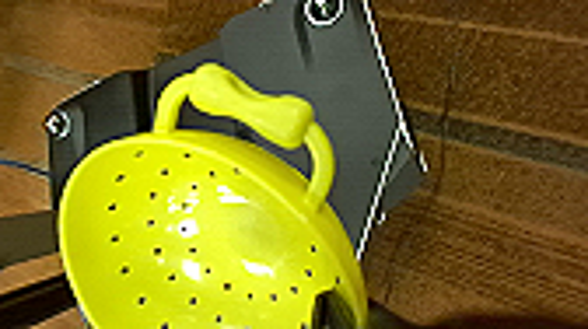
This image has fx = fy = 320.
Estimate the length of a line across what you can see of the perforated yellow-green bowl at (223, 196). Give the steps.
Real size: about 10.3 cm
Edge pixels: (64, 196), (323, 196)
Size in the image = 323 - 64 = 259 px
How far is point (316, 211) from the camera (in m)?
0.113
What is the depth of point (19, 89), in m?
1.045
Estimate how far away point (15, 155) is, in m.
1.048
